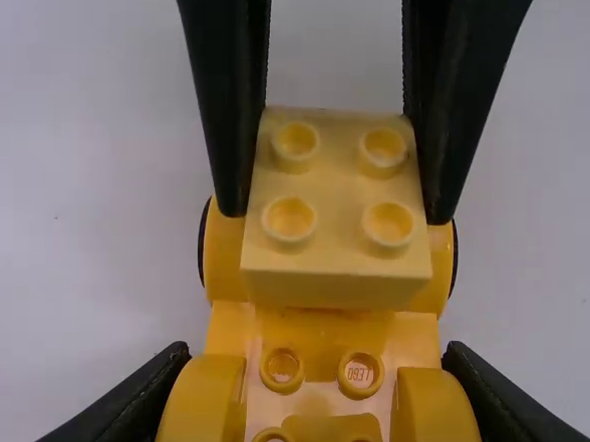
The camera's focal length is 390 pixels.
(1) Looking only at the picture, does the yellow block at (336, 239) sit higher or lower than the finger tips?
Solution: higher
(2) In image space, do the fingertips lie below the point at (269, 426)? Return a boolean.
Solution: false
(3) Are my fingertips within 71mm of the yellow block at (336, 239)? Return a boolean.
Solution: true
